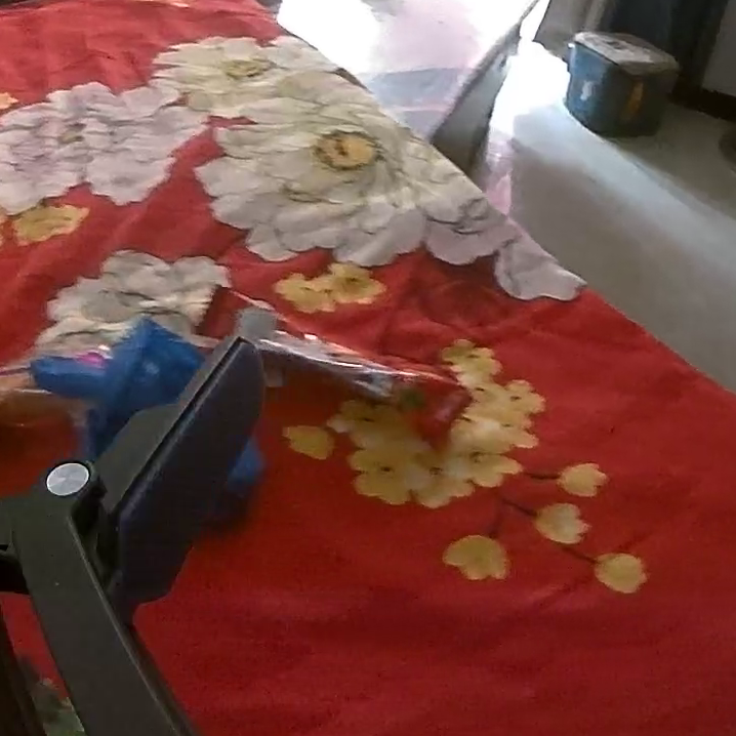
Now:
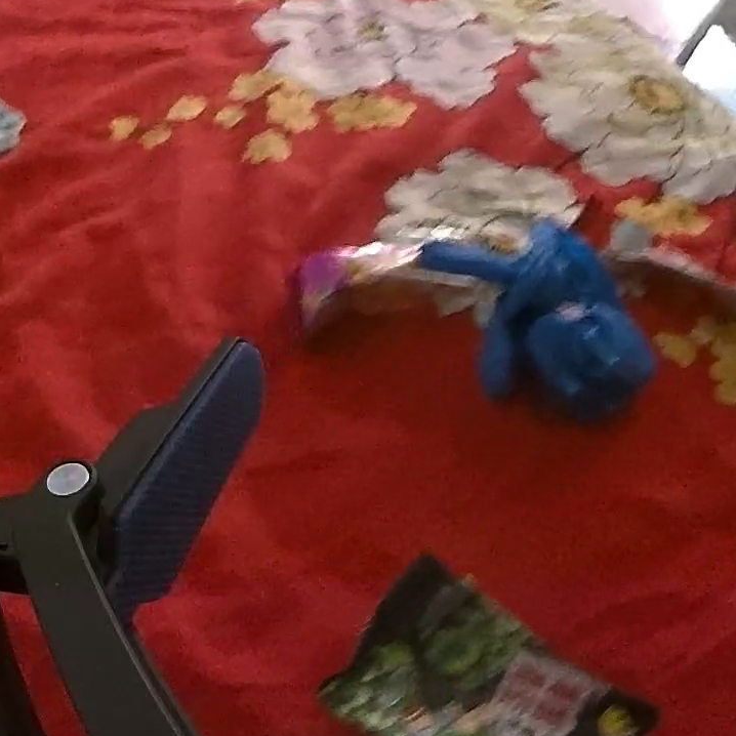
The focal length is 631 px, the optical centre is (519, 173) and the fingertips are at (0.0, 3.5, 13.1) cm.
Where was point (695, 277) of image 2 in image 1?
[319, 360]
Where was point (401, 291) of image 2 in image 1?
[38, 406]
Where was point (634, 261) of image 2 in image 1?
[260, 350]
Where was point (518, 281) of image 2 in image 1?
[102, 392]
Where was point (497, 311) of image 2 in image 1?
[88, 424]
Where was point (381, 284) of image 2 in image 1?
[9, 403]
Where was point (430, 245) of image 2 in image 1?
[37, 362]
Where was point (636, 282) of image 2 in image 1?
[269, 371]
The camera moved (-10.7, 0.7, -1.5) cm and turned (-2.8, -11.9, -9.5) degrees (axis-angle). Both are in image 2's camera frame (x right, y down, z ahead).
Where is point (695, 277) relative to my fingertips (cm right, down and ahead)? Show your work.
Same point in image 1: (319, 360)
Lens distortion: too large to triangulate
Estimated depth ≈ 24.0 cm
Right of the camera ≈ 7.0 cm
Down from the camera ≈ 4.1 cm
Offset = (right, down, depth) - fingertips = (7.0, 4.1, 24.0) - (0.0, 3.5, 13.1) = (7.0, 0.6, 10.9) cm
Would the fingertips close on that exact spot? no
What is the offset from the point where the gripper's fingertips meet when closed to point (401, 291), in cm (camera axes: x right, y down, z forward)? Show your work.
Same point in image 1: (38, 406)
Lens distortion: too large to triangulate
Estimated depth ≈ 21.3 cm
Right of the camera ≈ -4.1 cm
Down from the camera ≈ 4.1 cm
Offset = (right, down, depth) - fingertips = (-4.1, 4.1, 21.3) - (0.0, 3.5, 13.1) = (-4.1, 0.6, 8.2) cm
Would the fingertips close on that exact spot? no
